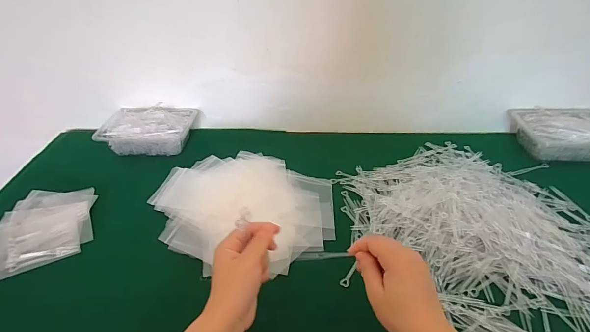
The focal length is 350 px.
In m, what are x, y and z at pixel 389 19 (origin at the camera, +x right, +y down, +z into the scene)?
(0.179, -0.274, 0.656)

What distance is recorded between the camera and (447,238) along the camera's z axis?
0.501 metres

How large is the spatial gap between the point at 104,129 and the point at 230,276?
48.9 cm

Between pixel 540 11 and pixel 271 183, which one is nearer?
pixel 271 183

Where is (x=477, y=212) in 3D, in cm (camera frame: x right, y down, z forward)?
(27.7, 7.0, 52.8)

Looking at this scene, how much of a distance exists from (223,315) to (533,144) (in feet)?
2.075

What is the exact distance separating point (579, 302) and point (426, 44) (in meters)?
0.474

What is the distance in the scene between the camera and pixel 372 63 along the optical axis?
2.292 feet

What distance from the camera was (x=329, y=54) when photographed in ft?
2.316

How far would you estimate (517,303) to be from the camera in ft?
1.413

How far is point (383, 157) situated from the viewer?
0.683 meters

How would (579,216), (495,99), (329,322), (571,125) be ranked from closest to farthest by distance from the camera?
(329,322), (579,216), (571,125), (495,99)

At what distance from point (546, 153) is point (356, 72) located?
15.15 inches

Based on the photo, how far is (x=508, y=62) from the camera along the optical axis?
698 mm

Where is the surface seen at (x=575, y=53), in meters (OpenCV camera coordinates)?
(0.542, -0.218, 0.675)

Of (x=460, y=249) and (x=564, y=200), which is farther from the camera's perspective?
(x=564, y=200)

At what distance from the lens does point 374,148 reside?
711mm

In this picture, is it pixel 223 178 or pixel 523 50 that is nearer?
pixel 223 178

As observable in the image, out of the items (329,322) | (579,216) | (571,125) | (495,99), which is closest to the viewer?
(329,322)

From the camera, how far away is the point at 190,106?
755mm

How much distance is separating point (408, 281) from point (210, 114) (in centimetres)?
56.0

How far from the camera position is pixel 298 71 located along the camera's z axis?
2.370ft

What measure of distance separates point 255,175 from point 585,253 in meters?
0.495
